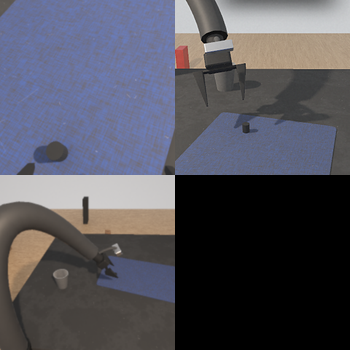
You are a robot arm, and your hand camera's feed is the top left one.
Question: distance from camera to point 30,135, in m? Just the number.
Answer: 0.217

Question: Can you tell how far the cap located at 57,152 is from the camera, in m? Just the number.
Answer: 0.182

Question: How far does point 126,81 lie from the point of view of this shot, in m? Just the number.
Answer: 0.236

